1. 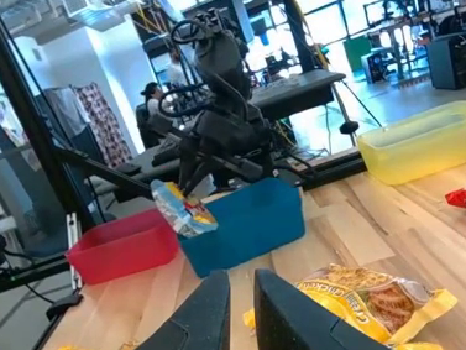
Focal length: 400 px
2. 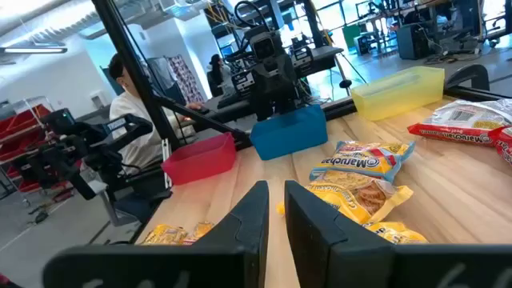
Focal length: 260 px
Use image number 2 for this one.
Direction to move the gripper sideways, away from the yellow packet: left.
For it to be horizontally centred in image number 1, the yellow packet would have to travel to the left.
